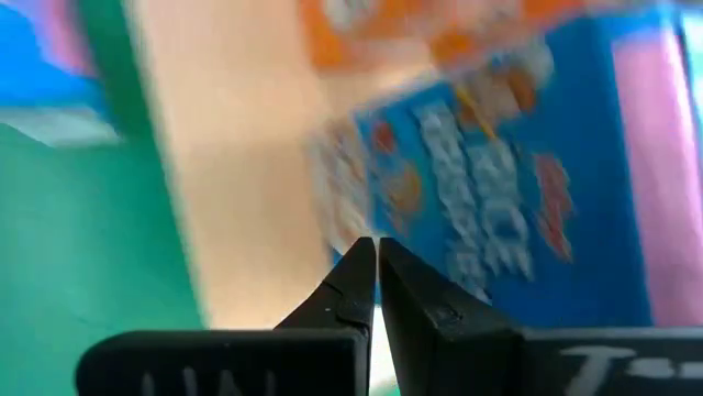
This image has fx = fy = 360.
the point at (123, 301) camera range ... 25.2 cm.
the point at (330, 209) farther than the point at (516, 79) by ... 8.6 cm.
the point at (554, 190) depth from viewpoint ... 7.3 cm.
